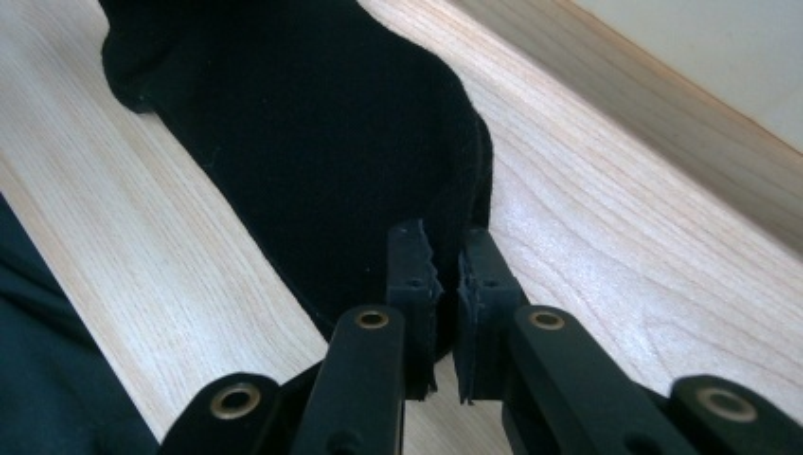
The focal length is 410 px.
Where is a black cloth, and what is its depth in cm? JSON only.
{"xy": [319, 114], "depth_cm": 12.8}
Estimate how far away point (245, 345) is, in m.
0.133
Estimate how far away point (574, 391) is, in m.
0.054
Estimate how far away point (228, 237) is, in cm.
14.3
